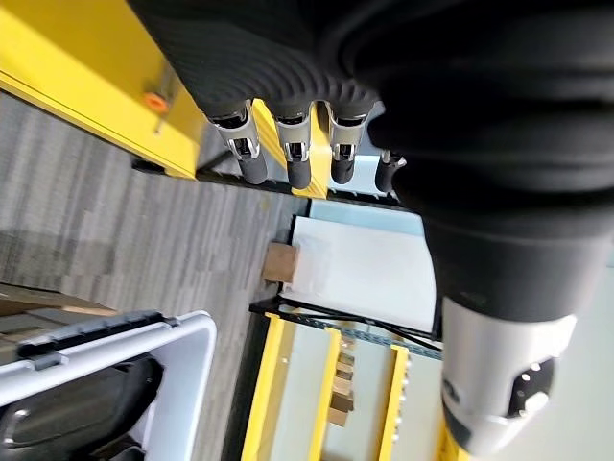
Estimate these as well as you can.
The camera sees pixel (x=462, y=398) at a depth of 7 cm.
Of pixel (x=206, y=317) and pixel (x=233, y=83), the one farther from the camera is pixel (x=206, y=317).
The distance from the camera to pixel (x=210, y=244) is 105 cm.
